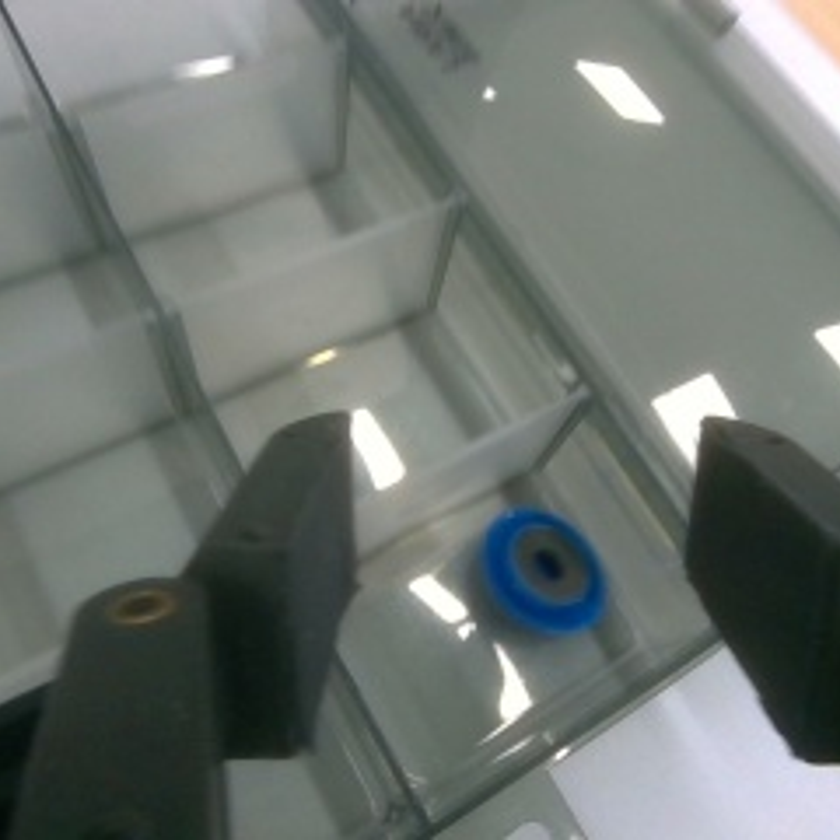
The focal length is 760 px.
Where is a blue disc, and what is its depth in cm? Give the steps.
Position in the image: (540, 561)
Edges: (544, 512), (544, 631)
Size in pixels = 631 − 512 = 119 px
Physical size ≈ 2.5 cm
Distance from the camera = focal length × physical size ÷ size in pixels = 760 × 2.5 ÷ 119 = 16.0 cm
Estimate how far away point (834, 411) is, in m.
0.199
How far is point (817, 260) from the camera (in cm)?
22.2
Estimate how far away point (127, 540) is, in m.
0.157
